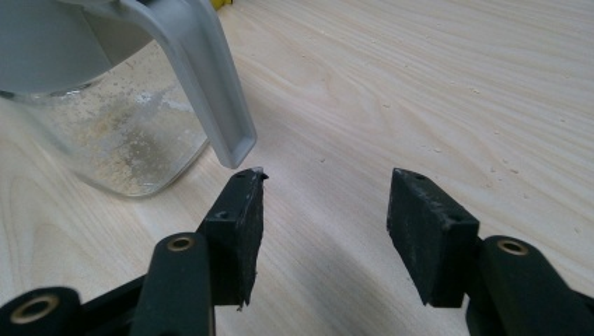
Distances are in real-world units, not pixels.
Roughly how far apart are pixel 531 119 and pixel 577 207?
58 mm

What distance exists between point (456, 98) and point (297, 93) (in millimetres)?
99

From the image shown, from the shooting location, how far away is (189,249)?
0.07 meters

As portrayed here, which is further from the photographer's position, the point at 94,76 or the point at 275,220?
the point at 275,220

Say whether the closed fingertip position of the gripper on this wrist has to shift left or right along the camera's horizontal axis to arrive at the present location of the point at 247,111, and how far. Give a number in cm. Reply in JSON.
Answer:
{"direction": "left", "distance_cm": 2.9}

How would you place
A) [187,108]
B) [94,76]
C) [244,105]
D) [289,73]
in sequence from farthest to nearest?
[289,73]
[187,108]
[244,105]
[94,76]

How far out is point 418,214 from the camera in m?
0.08

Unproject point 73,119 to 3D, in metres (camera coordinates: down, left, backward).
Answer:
(-0.018, 0.083, -0.113)

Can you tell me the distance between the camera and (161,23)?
0.286 ft

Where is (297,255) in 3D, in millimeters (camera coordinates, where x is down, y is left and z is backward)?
(38, 0, -132)

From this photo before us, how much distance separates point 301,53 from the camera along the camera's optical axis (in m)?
0.23

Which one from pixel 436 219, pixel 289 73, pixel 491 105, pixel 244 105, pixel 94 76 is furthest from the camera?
pixel 289 73

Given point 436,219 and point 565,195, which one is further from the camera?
point 565,195

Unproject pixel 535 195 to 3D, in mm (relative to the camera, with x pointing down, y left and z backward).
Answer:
(13, -113, -143)

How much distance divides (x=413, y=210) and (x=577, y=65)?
0.698 feet

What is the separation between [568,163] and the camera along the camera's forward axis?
0.503ft

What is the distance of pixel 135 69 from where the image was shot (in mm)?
115

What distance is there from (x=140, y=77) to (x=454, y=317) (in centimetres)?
15.1

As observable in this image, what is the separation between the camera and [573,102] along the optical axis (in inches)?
7.08

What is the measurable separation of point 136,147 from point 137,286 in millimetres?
85

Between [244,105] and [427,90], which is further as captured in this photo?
[427,90]

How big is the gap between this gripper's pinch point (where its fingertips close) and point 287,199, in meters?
0.04

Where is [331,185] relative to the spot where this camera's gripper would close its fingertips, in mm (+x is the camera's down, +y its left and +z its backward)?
(2, -9, -41)

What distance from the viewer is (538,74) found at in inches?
7.80

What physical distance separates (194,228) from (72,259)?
0.06m

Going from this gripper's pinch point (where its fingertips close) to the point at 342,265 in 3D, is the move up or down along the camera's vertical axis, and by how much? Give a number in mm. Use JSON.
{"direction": "down", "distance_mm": 35}

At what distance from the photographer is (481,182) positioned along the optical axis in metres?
0.15
